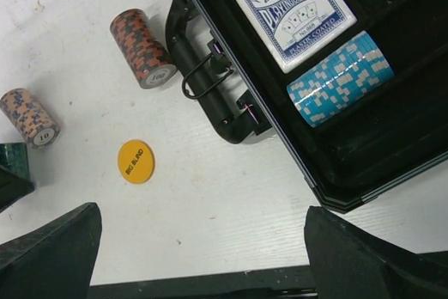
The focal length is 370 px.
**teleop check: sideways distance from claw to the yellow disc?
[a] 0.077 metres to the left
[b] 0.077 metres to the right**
[a]

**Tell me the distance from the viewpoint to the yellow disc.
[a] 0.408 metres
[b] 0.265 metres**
[a]

